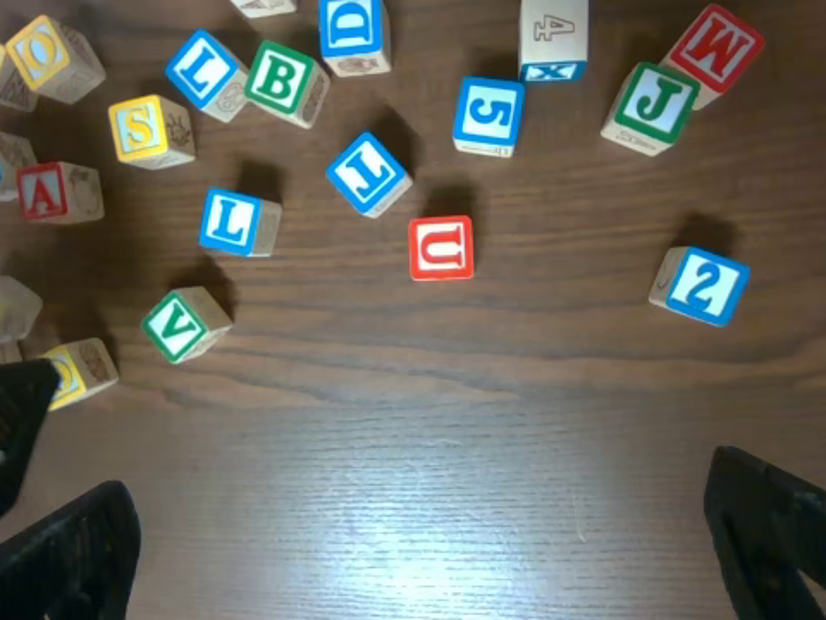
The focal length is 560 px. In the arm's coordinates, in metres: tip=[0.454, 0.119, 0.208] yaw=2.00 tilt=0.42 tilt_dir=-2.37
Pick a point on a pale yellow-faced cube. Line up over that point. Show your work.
Pale yellow-faced cube: pixel (81, 360)
Going straight down, the gripper lands at: (462, 357)
Offset right in the image ~ -0.214 m
Offset up in the image ~ -0.004 m
Image right, in the arm's axes = (cos(yaw), sin(yaw)) = (cos(2.00), sin(2.00)) = (-0.416, 0.909)
Image up, in the arm's axes = (-sin(yaw), cos(yaw)) = (-0.909, -0.416)
Move = offset right * image right + offset up * image up = -0.214 * (-0.416, 0.909) + (-0.004) * (-0.909, -0.416) = (0.093, -0.193) m
Target = tip + move = (0.454, 0.119) + (0.093, -0.193) = (0.547, -0.074) m
Distance to move = sqrt(0.093**2 + (-0.193)**2) = 0.214 m
Lined up already (within 0.02 m)? 0.214 >= 0.02, so no
